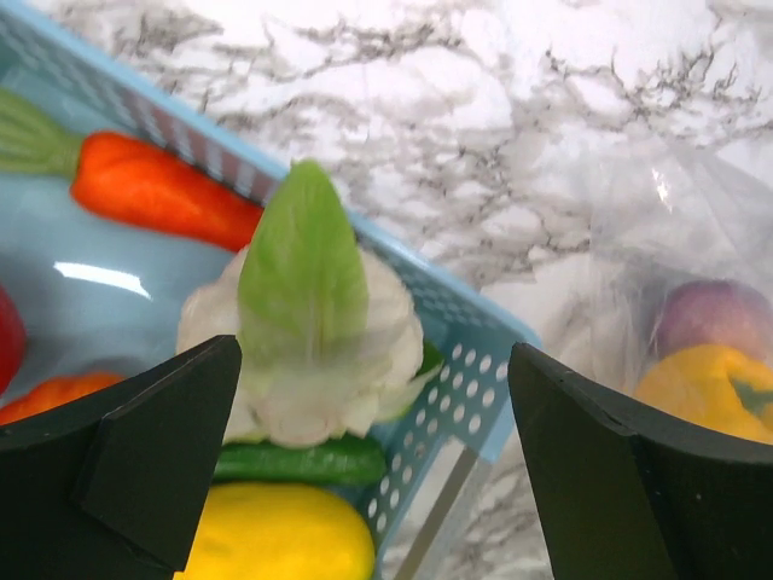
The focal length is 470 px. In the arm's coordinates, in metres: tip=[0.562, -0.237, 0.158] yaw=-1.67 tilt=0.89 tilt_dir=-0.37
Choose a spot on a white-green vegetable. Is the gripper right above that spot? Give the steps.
White-green vegetable: pixel (323, 320)
Where the gripper would land: (343, 341)
Offset right in the image ≈ -0.008 m
Offset up in the image ≈ 0.009 m
Image right, in the arm's axes = (cos(yaw), sin(yaw)) = (cos(-1.67), sin(-1.67)) = (-0.099, -0.995)
Image up, in the arm's axes = (-sin(yaw), cos(yaw)) = (0.995, -0.099)
Move = offset right · image right + offset up · image up = -0.008 · (-0.099, -0.995) + 0.009 · (0.995, -0.099) = (0.010, 0.007) m
Target = tip + move = (0.562, -0.237) + (0.010, 0.007) = (0.572, -0.230) m
Length of the move = √(0.010² + 0.007²) = 0.012 m
Lined up (within 0.02 m)? 0.012 < 0.02, so yes
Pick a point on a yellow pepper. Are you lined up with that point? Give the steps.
Yellow pepper: pixel (709, 386)
Where the gripper would land: (343, 341)
Offset right in the image ≈ 0.219 m
Offset up in the image ≈ -0.038 m
Image right, in the arm's axes = (cos(yaw), sin(yaw)) = (cos(-1.67), sin(-1.67)) = (-0.099, -0.995)
Image up, in the arm's axes = (-sin(yaw), cos(yaw)) = (0.995, -0.099)
Move = offset right · image right + offset up · image up = 0.219 · (-0.099, -0.995) + (-0.038) · (0.995, -0.099) = (-0.059, -0.214) m
Target = tip + move = (0.562, -0.237) + (-0.059, -0.214) = (0.503, -0.451) m
Length of the move = √((-0.059)² + (-0.214)²) = 0.222 m
Lined up (within 0.02 m)? 0.222 ≥ 0.02, so no
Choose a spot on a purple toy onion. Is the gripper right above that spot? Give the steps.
Purple toy onion: pixel (726, 313)
Where the gripper would land: (343, 341)
Offset right in the image ≈ 0.255 m
Offset up in the image ≈ 0.002 m
Image right, in the arm's axes = (cos(yaw), sin(yaw)) = (cos(-1.67), sin(-1.67)) = (-0.099, -0.995)
Image up, in the arm's axes = (-sin(yaw), cos(yaw)) = (0.995, -0.099)
Move = offset right · image right + offset up · image up = 0.255 · (-0.099, -0.995) + 0.002 · (0.995, -0.099) = (-0.023, -0.254) m
Target = tip + move = (0.562, -0.237) + (-0.023, -0.254) = (0.539, -0.491) m
Length of the move = √((-0.023)² + (-0.254)²) = 0.255 m
Lined up (within 0.02 m)? 0.255 ≥ 0.02, so no
